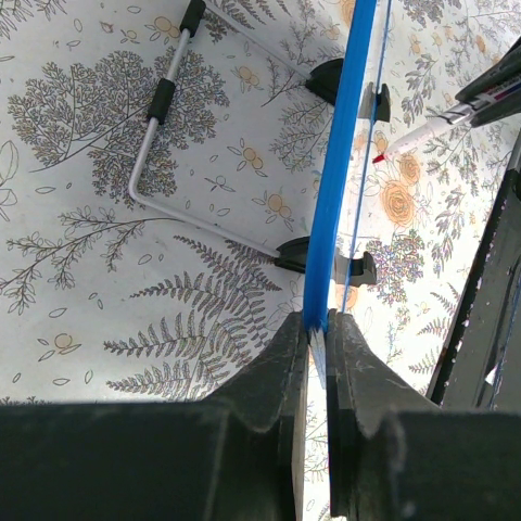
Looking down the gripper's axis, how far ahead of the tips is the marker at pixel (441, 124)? Something like 13.5 centimetres.
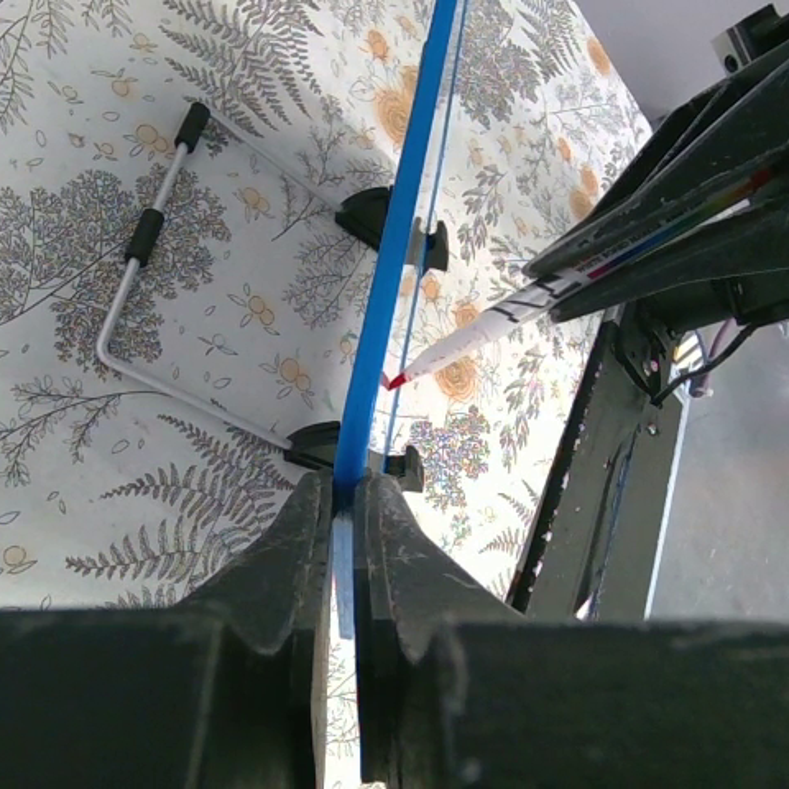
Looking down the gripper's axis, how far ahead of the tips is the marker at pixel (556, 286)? Something like 8.7 centimetres.
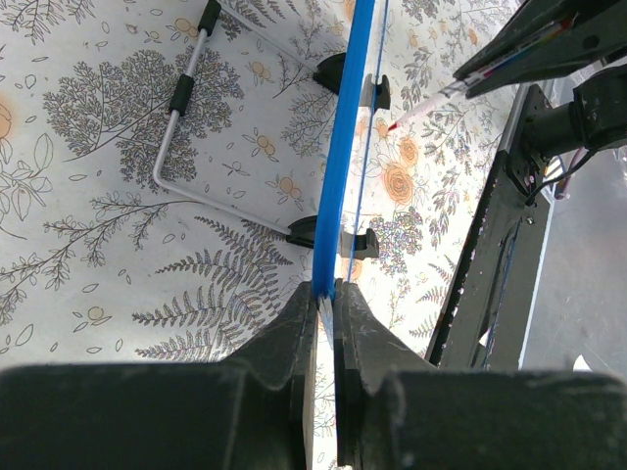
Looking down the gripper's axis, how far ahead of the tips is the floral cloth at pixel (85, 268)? Something like 5.3 centimetres.
